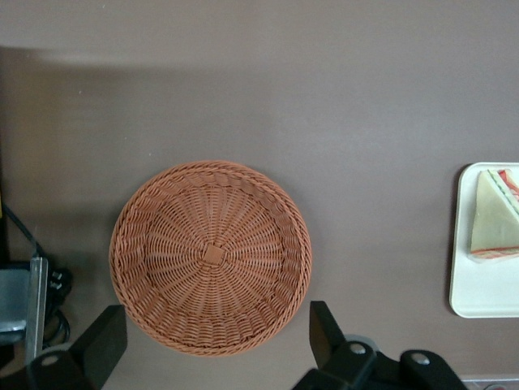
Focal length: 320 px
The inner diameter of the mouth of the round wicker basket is 27.4 centimetres.
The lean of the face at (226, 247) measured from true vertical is 88°.
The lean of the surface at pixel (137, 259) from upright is 41°.
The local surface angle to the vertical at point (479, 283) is 90°.
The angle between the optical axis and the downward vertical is 6°.
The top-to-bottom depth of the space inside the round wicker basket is 4.3 centimetres.
